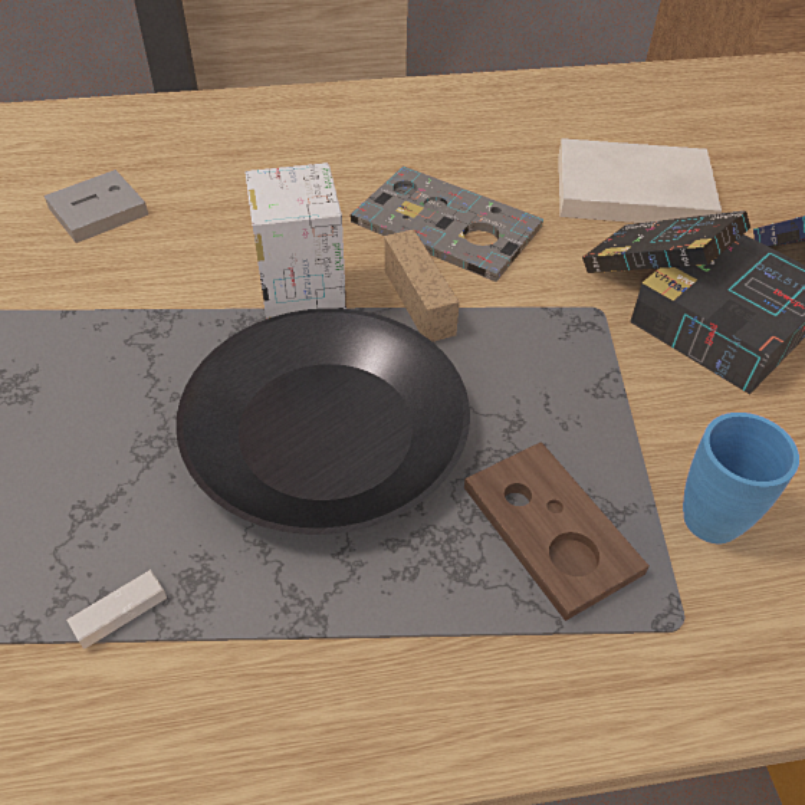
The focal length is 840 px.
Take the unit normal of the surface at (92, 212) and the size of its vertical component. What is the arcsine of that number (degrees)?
89
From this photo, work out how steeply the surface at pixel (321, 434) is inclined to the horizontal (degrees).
0
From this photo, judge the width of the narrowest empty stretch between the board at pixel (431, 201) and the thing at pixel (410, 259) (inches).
0.8
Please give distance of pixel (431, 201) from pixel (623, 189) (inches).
6.4
